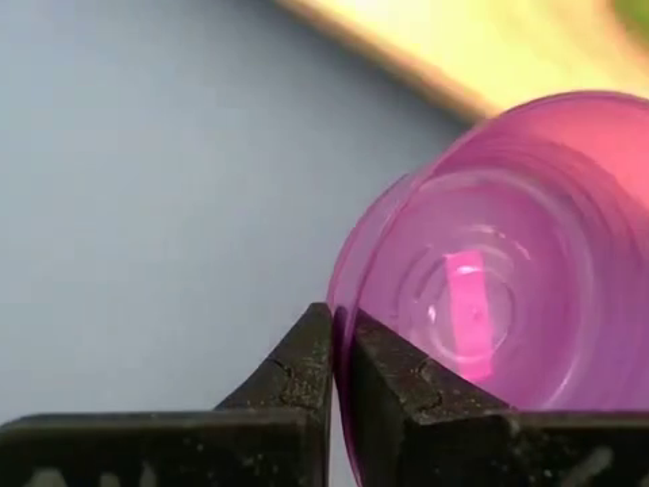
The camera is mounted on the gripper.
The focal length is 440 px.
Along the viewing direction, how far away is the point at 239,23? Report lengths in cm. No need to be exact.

21 cm

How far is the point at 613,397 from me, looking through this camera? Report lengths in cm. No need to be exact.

15 cm

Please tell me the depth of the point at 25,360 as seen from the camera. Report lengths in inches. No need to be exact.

7 in

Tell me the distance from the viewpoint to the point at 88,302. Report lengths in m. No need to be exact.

0.19 m

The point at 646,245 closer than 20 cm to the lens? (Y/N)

Y

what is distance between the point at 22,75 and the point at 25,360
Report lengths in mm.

126 mm

